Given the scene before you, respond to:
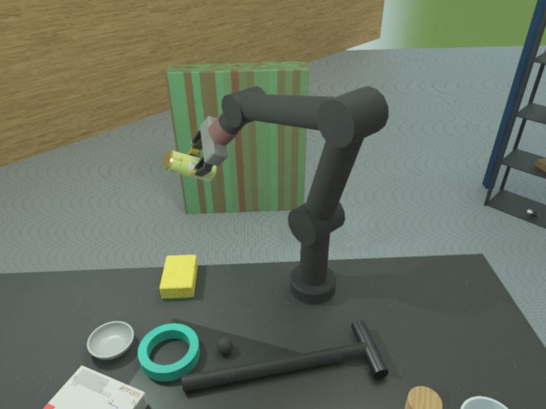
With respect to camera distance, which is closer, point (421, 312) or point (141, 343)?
point (141, 343)

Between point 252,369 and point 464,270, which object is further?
point 464,270

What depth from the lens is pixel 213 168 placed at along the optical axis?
1.175 meters

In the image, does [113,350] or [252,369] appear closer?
[252,369]

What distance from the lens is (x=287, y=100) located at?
2.609 feet

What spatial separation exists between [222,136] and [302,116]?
0.334 meters

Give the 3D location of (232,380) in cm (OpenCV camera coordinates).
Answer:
(-6.8, 29.5, 74.5)

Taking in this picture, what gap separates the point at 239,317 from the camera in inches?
34.51

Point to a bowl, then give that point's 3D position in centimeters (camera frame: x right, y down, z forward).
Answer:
(110, 340), at (-30.2, 25.4, 82.9)

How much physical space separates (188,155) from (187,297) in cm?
39.3

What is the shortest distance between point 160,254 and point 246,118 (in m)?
1.279

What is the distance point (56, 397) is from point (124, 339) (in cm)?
15.2

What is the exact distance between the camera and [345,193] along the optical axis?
2495 mm

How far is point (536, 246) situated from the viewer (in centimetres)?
210.4

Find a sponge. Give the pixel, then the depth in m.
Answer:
(179, 277), 0.918 m

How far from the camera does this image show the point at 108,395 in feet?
2.319

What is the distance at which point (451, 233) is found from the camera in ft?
7.190

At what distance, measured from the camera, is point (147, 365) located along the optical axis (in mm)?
760

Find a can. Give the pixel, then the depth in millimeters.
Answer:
(184,164), 1123 millimeters

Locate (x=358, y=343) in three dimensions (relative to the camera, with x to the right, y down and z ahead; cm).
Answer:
(15.3, 24.8, 79.1)
